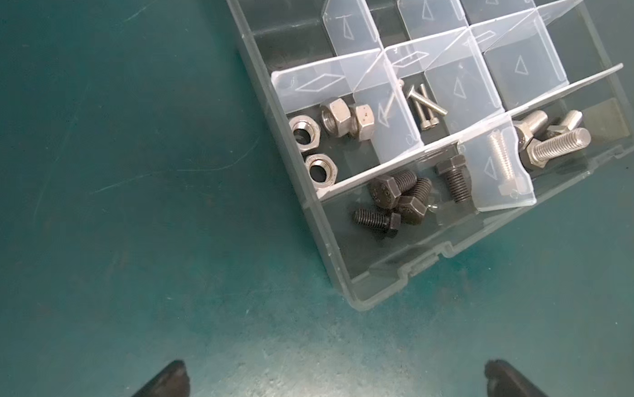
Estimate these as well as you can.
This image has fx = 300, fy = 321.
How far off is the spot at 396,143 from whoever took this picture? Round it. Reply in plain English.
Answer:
Approximately 20 cm.
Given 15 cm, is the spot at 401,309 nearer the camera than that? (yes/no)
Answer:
No
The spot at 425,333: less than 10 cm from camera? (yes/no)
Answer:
No
